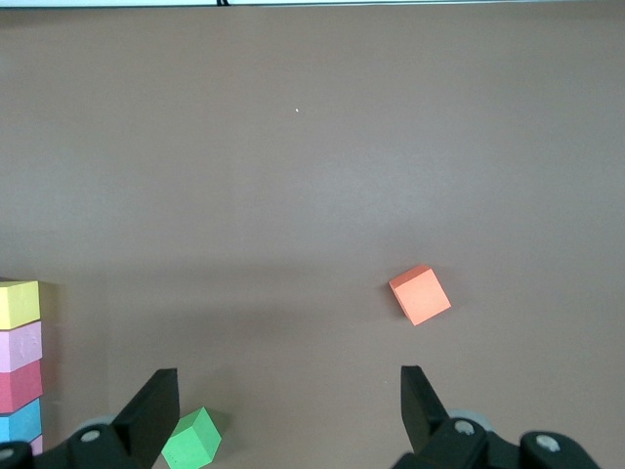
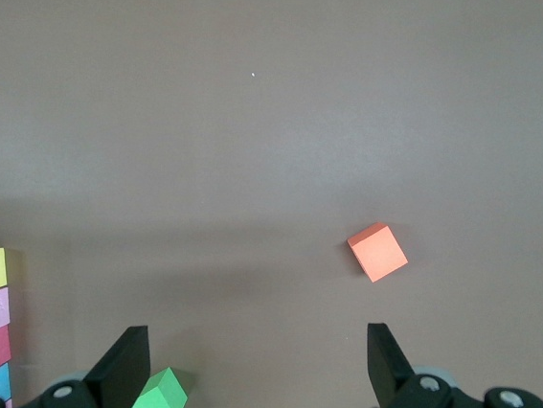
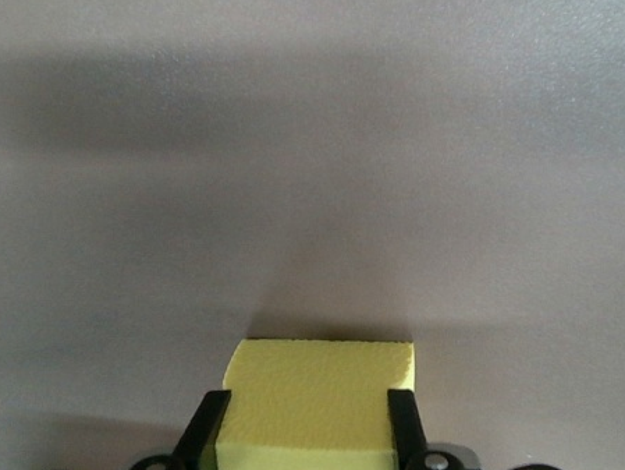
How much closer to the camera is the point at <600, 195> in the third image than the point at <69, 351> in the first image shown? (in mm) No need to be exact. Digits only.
455
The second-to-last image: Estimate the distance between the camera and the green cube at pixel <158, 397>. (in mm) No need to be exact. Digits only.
562
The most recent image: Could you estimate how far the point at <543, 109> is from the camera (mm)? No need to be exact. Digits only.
150
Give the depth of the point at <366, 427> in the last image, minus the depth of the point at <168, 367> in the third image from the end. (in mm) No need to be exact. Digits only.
-464
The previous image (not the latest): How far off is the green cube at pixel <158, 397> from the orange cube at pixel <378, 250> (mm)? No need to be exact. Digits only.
395
